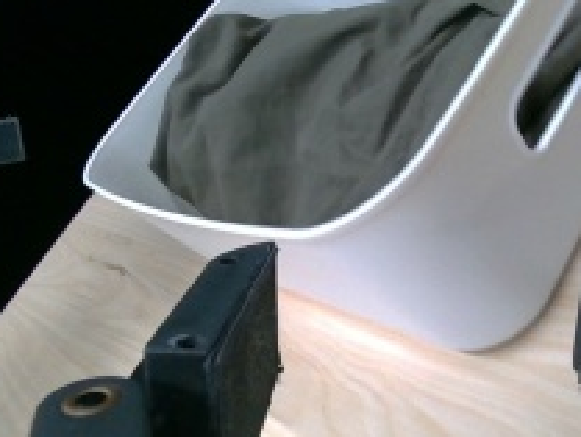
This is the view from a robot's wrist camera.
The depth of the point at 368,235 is 0.17 m.
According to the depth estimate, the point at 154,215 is 0.26 m from the camera.
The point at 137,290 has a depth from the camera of 0.46 m.
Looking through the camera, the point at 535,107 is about 0.20 m away.
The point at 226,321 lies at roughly 0.08 m from the camera.
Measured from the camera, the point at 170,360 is 0.07 m away.
